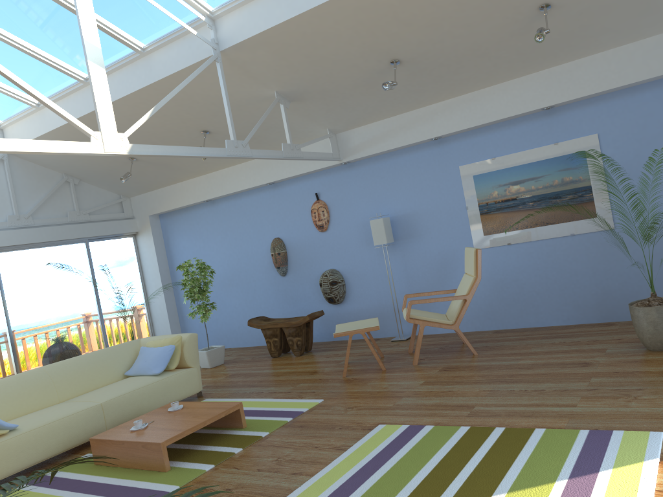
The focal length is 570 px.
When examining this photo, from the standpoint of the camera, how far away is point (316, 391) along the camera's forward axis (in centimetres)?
516

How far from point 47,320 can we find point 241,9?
16.5 feet

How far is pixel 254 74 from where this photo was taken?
18.9ft

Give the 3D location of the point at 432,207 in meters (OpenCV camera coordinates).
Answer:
(1.15, -0.47, 6.57)

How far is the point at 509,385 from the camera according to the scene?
4.29 m

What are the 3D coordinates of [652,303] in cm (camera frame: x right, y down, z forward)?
(247, 42, 441)

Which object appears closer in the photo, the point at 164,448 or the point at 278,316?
the point at 164,448

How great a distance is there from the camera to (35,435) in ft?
14.1

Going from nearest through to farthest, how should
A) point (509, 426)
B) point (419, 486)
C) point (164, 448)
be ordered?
point (419, 486) → point (509, 426) → point (164, 448)

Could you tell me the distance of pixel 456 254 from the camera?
648 cm

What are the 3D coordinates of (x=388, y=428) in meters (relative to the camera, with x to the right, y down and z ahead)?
(0.38, 1.20, 3.82)

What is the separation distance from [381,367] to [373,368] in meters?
0.07

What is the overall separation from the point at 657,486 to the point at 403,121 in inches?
184

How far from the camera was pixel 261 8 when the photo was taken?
16.7 feet

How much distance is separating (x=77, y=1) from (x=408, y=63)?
9.57 feet

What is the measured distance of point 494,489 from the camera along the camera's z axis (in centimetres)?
271

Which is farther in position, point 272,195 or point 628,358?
point 272,195

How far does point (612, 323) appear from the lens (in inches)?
221

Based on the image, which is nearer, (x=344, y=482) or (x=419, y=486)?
(x=419, y=486)

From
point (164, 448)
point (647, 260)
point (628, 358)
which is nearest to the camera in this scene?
point (164, 448)

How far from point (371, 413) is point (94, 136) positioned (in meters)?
2.85

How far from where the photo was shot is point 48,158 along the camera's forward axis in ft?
25.5

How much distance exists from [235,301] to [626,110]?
5.54 metres
